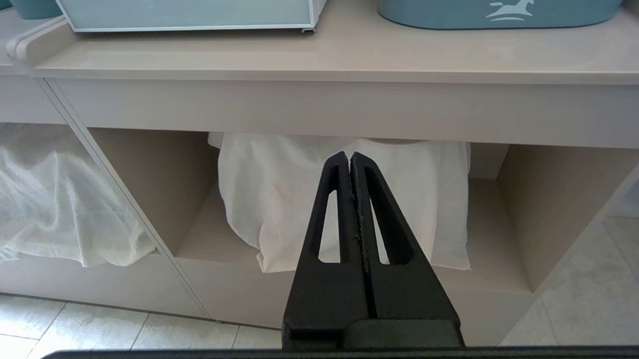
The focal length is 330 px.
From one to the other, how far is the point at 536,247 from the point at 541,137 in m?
0.39

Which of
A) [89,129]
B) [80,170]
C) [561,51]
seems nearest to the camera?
[561,51]

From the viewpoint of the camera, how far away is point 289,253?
2.471ft

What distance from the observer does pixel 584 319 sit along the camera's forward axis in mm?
1012

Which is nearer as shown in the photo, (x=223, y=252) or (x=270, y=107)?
(x=270, y=107)

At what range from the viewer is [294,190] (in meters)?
0.69

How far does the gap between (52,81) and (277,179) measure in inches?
15.36

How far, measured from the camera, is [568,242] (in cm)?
59.4

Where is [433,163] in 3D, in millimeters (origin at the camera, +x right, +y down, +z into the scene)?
(205, -29, 589)

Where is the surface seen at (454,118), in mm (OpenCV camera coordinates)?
(170, -77, 414)

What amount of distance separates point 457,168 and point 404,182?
10.4cm

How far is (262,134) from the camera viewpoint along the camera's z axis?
0.62 meters

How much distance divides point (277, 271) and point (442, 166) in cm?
42.7

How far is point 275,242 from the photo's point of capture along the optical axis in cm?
75.8

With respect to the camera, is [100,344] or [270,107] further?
[100,344]

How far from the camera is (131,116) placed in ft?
1.63

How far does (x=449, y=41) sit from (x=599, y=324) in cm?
110.8

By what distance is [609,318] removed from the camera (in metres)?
1.01

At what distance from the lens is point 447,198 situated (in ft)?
2.14

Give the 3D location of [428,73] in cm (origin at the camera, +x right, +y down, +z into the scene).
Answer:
(12.4, -12.1, 37.2)

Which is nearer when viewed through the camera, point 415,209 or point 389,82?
point 389,82

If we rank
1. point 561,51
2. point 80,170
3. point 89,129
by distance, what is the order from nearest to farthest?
point 561,51
point 89,129
point 80,170

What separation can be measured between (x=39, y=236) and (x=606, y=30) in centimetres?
125.8
